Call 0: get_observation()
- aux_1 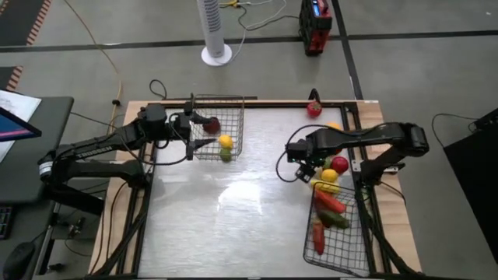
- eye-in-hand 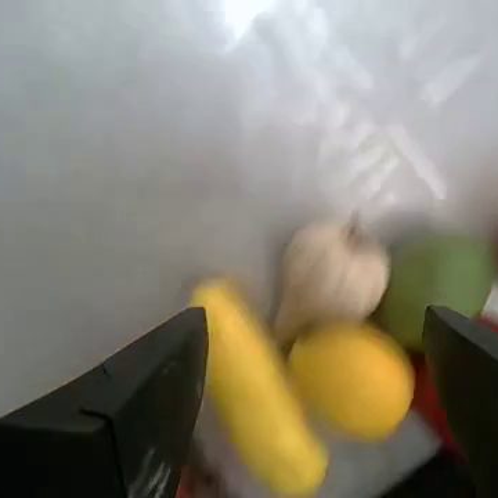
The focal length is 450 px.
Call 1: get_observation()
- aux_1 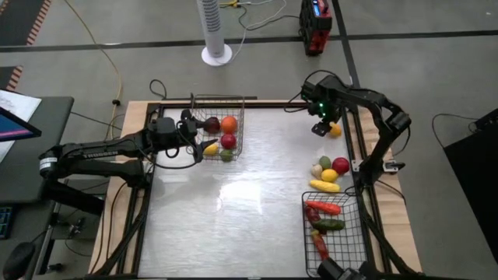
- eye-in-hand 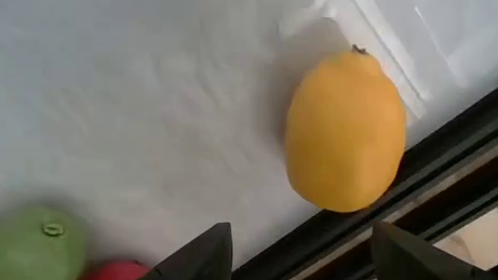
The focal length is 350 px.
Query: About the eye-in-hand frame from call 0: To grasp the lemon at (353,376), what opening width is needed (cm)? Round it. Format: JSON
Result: {"answer_cm": 6}
